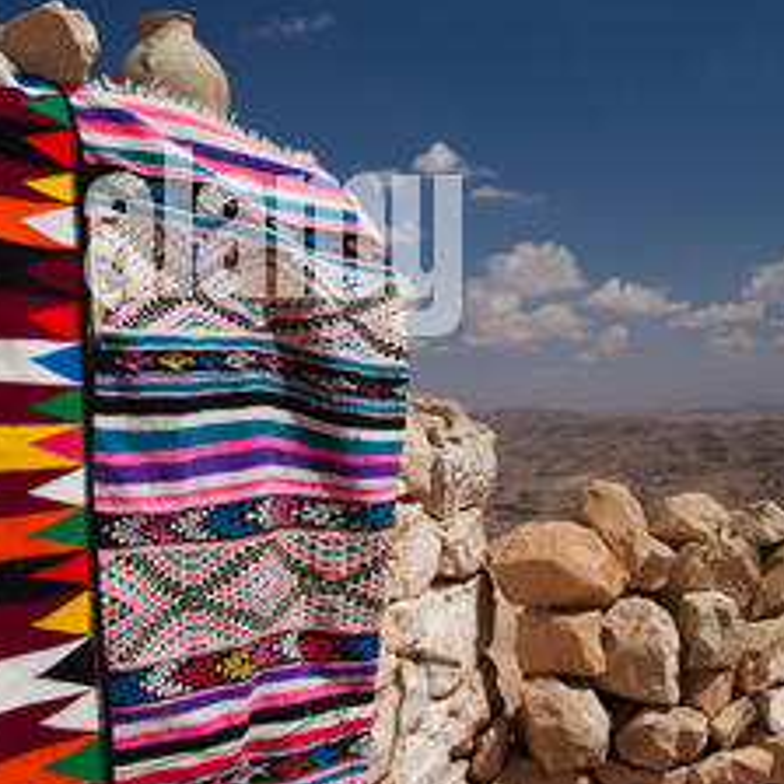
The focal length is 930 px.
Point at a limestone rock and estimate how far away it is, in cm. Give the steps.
Position in the image: (558, 568)
Edges: (491, 554), (624, 579)
Size in pixels = √((624 - 491)² + (579 - 554)²) = 135 px
Physical size ≈ 30.0 cm
Distance from the camera = focal length × physical size / size in pixels = 930 × 30.0 / 135 = 206.7 cm
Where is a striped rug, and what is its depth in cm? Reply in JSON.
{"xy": [236, 565], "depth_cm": 124.9}
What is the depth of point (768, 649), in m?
2.184
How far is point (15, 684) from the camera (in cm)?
106.6
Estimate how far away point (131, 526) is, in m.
1.157
